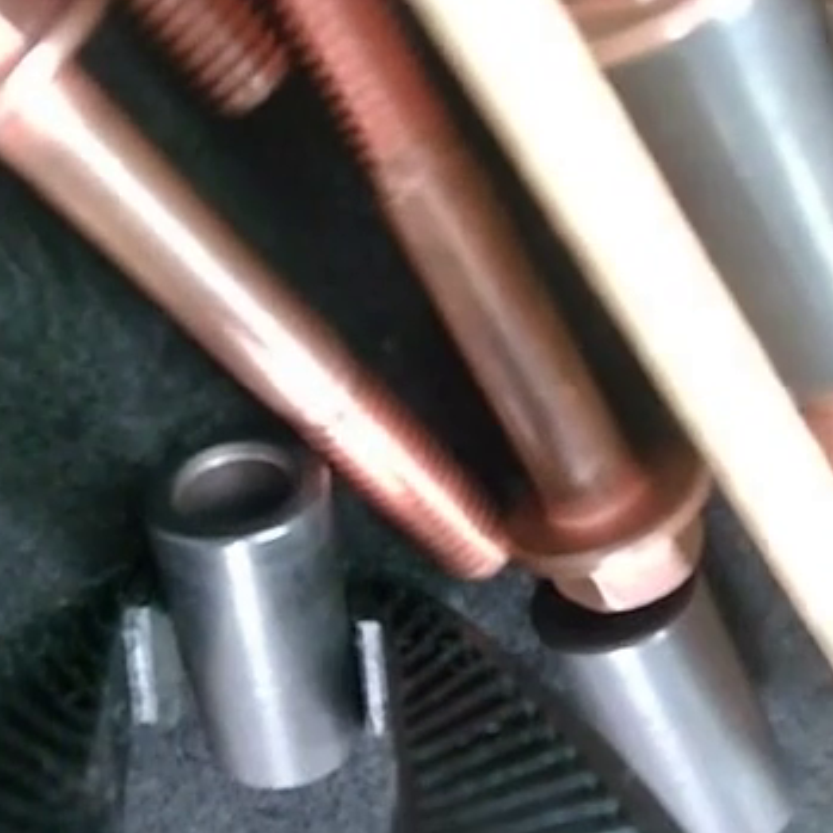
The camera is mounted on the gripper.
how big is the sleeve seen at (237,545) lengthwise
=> Roughly 1.6 inches.
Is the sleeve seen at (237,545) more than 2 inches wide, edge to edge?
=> No.
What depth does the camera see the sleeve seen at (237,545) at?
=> Roughly 4.3 inches.
